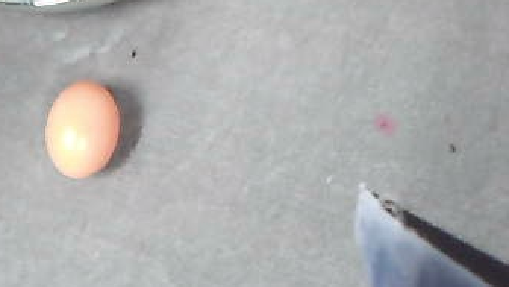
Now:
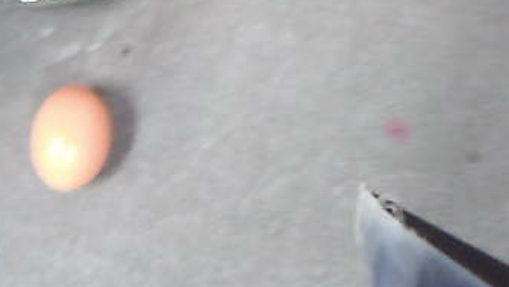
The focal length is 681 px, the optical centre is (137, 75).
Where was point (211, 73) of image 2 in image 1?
[213, 74]
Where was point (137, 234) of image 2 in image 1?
[143, 220]
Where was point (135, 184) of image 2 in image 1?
[142, 174]
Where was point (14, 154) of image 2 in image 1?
[27, 147]
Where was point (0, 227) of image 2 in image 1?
[13, 214]
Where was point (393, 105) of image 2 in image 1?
[381, 102]
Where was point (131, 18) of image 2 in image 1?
[139, 24]
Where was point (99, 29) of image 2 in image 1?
[109, 34]
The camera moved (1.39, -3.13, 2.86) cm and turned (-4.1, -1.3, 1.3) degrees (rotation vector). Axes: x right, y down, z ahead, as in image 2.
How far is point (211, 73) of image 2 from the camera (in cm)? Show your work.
Same point in image 1: (213, 74)
Lens distortion: small
Without the rotation = (213, 74) rotated by (4.1, 1.3, -1.3) degrees = (228, 23)
Disparity in y = 23 - 73 = -50 px
Pixels from centre = 23 - 75 = -52 px
Depth = (focal length × move down - pixels from centre × move ahead) / disparity = (681 × (-3.13) - (-52) × 2.86) / (-50) = (-2131.53 - (-148.72)) / (-50) = -1982.81 / (-50) = 39.7 cm
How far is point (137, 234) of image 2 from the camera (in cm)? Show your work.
Same point in image 1: (143, 220)
Lens distortion: small
Without the rotation = (143, 220) rotated by (4.1, 1.3, -1.3) degrees = (161, 169)
Disparity in y = 169 - 234 = -65 px
Pixels from centre = 169 - 75 = 94 px
Depth = (focal length × move down - pixels from centre × move ahead) / disparity = (681 × (-3.13) - 94 × 2.86) / (-65) = (-2131.53 - 268.84) / (-65) = -2400.37 / (-65) = 36.9 cm
